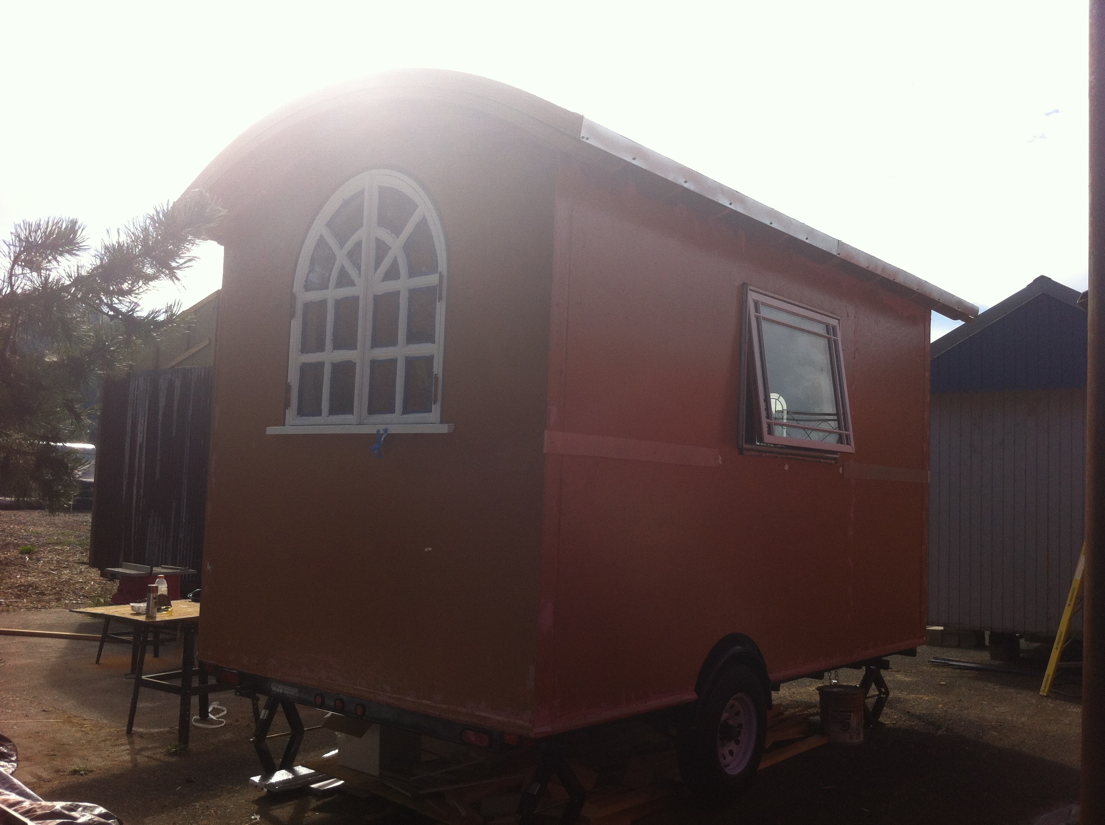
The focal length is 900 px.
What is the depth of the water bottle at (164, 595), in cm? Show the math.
Edges: (162, 574), (164, 611)
Real size ≈ 27.0 cm
Size in the image = √((164 - 162)² + (611 - 574)²) = 37 px
Depth = focal length · real size / size in the image = 900 · 27.0 / 37 = 656.8 cm
